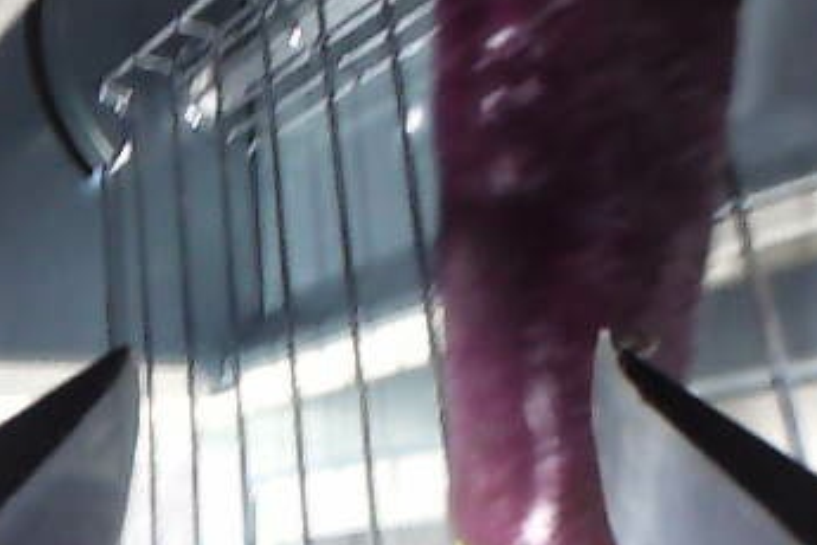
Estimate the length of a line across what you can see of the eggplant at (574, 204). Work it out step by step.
Physical span ≈ 3.7 cm
Edges: (441, 204), (713, 204)
Span in pixels = 713 − 441 = 272 px
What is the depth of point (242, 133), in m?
0.359
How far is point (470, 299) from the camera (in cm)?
14.7
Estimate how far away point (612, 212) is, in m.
0.137
